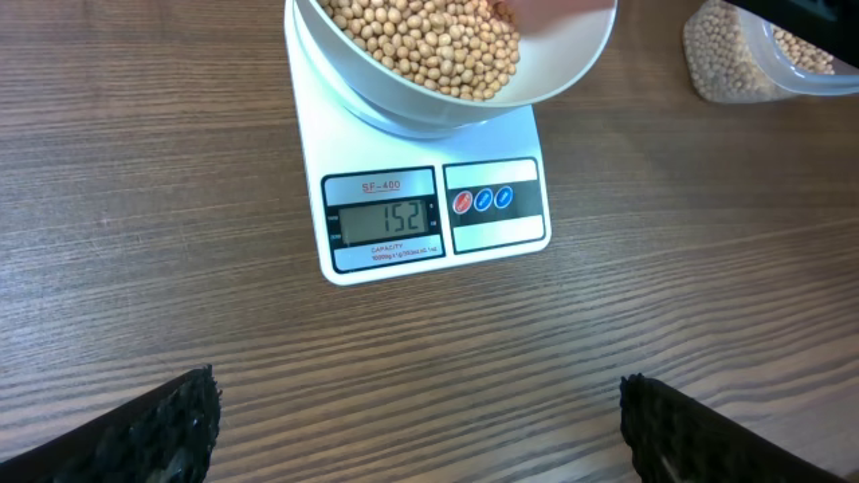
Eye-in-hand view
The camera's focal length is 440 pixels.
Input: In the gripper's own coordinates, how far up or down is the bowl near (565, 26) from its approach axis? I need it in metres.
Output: Up: 0.074 metres.
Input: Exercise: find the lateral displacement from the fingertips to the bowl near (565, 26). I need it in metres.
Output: Right: 0.076 metres.
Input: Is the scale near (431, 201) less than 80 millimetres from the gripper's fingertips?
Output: No.
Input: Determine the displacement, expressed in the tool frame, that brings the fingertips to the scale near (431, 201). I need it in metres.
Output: Right: 0.001 metres, down: 0.022 metres and forward: 0.176 metres.
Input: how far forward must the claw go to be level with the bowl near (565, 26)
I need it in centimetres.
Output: 20.0 centimetres.
